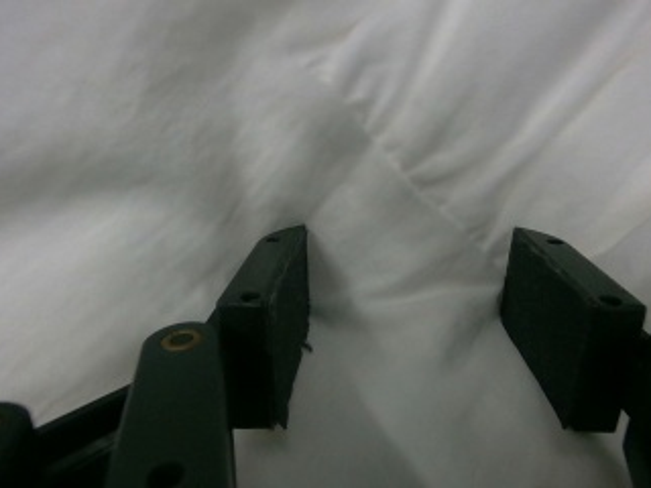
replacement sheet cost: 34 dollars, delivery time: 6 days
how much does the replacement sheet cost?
the replacement sheet costs 34 dollars.
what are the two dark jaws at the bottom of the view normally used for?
gripping and picking things up
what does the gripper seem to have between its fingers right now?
nothing clearly held, just cloth behind them
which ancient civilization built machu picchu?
machu picchu was built by the inca.
camera to the point at <100, 350> longer than camera to the fabric located at <381, 131>? Return JSON.
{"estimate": false}
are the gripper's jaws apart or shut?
open
